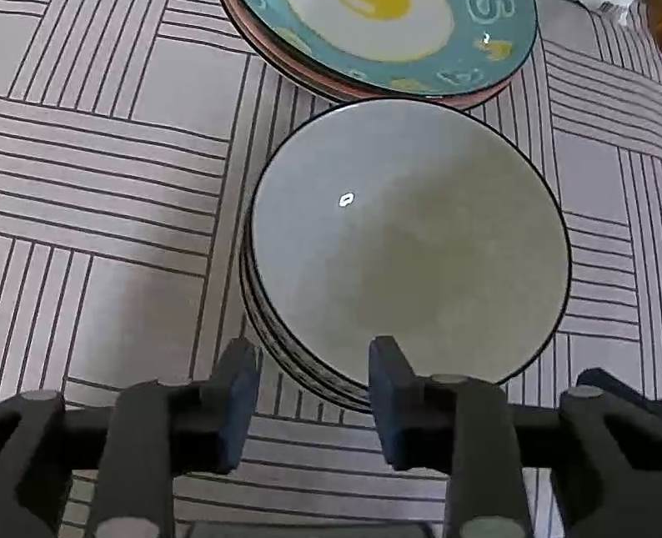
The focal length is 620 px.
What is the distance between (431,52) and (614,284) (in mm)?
171

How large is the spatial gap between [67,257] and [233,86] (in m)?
0.128

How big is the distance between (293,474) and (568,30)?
35.9 centimetres

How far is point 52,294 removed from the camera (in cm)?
26.1

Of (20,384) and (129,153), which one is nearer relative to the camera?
(20,384)

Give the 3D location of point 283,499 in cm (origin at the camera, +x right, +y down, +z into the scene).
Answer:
(-2.0, 10.0, 25.7)

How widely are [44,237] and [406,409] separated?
0.223 meters

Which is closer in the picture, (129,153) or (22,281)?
(22,281)

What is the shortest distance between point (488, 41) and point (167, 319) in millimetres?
238

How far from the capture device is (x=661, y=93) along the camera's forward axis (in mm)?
419

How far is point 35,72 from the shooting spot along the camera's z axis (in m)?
0.296

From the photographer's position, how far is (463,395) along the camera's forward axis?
99 millimetres

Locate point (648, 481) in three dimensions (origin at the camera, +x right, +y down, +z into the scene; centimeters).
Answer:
(4.0, 2.7, 6.8)

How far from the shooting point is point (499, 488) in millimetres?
71

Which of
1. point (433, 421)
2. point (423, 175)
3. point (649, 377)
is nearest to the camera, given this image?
point (433, 421)

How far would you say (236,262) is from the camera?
11.36 inches

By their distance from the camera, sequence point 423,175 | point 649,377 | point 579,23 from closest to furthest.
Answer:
point 423,175 < point 649,377 < point 579,23

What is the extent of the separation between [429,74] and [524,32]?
0.224ft

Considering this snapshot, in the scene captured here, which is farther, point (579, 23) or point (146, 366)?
point (579, 23)

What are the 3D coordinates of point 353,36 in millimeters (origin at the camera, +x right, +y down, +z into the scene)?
(13, -128, 328)

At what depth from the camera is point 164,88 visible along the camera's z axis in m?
0.311

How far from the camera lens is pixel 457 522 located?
65mm

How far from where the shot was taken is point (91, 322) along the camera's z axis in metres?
0.261
